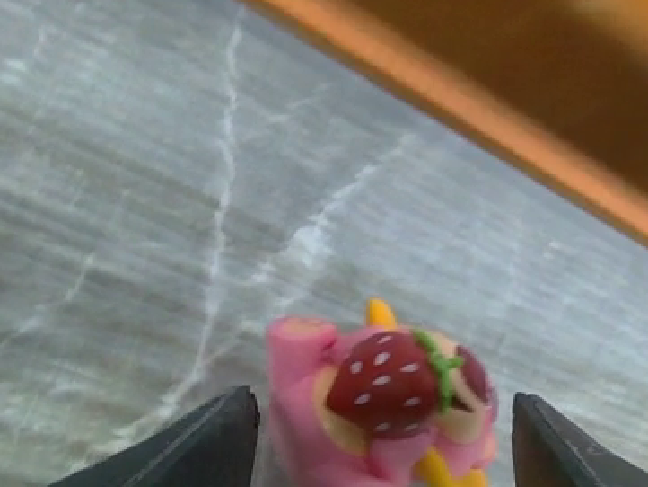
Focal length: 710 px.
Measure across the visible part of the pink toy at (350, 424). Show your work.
True span ≈ 5.2 cm
Endpoints: (272, 438), (496, 399)
Span in pixels = √((496 - 272)² + (438 - 399)²) = 227 px
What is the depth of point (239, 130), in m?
0.20
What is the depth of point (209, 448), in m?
0.12
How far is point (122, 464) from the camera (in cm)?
9.8
